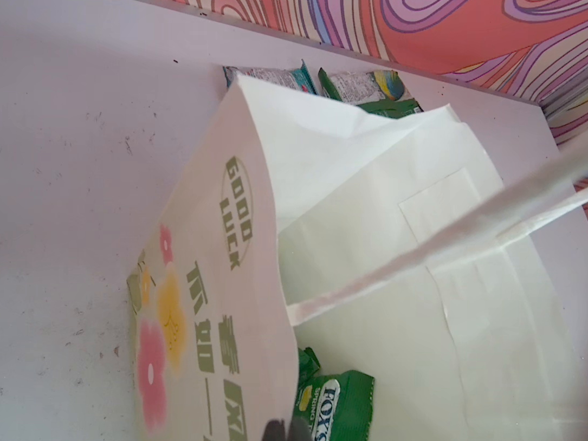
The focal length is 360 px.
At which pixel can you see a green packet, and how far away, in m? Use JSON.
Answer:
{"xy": [335, 425], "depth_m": 0.244}

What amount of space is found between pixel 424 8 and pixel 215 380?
646 millimetres

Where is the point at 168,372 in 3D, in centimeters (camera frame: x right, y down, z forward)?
(-6.8, 7.7, 18.9)

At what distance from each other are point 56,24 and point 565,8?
0.776 metres

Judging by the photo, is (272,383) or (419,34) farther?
(419,34)

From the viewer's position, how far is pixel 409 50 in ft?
2.196

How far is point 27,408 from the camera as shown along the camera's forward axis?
0.874ft

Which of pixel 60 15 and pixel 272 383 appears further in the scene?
pixel 60 15

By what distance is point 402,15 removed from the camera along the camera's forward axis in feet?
1.997

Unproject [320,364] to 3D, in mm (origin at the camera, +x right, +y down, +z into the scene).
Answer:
(21, 111, 293)

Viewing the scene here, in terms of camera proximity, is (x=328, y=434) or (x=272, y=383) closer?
(x=272, y=383)

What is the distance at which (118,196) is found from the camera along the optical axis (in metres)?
0.360

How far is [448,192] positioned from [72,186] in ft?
1.092

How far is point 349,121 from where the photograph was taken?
15.4cm

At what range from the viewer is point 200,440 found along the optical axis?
147mm

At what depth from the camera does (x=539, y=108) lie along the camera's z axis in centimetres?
80.8

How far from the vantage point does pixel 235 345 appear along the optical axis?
118mm

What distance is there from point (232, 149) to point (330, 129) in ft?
0.155
